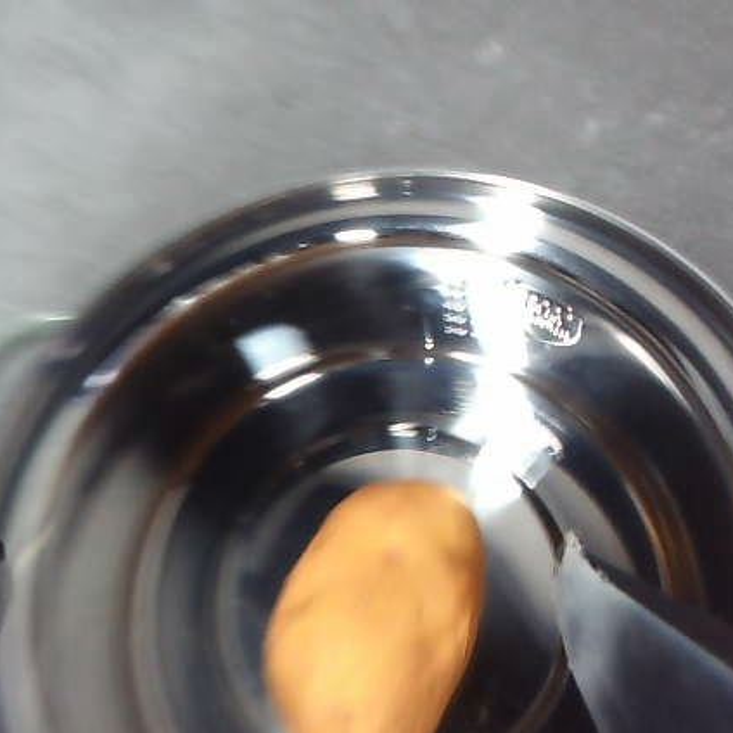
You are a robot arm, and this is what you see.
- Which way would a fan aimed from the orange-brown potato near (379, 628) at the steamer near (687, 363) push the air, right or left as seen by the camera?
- right
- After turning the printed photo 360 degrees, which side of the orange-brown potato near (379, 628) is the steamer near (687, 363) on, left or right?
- right
